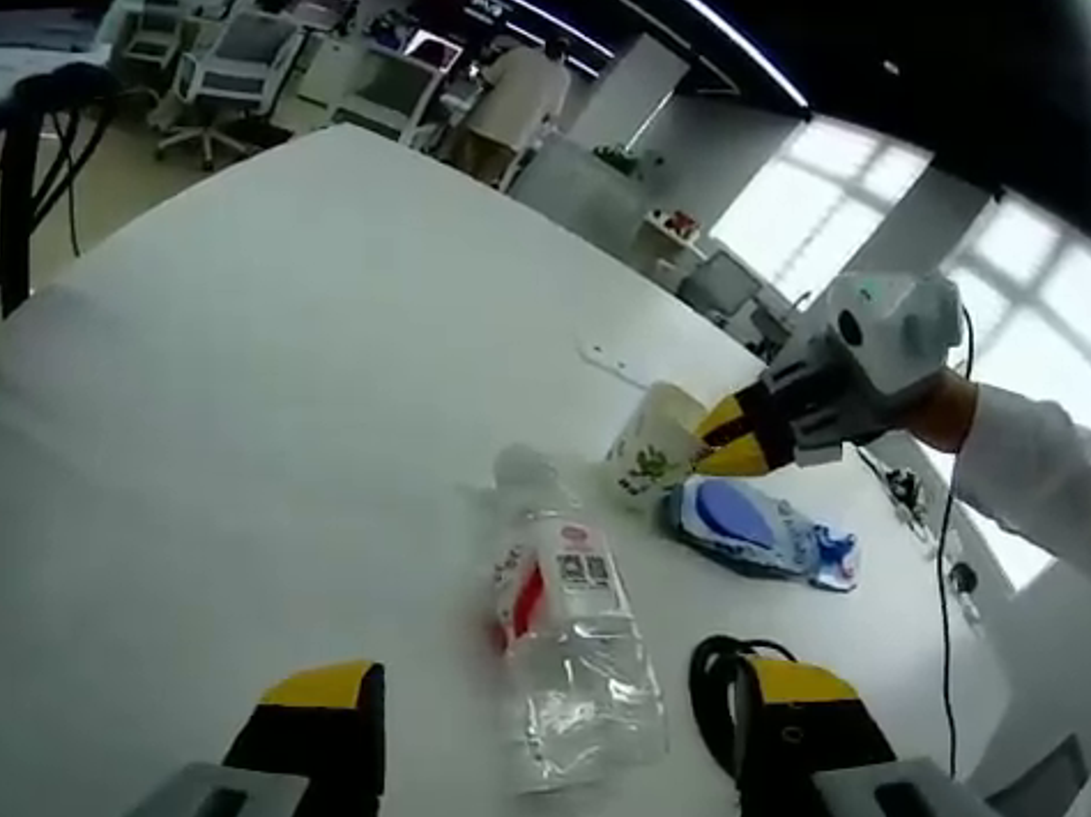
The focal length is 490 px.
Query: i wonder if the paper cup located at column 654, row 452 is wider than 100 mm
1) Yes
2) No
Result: 2)
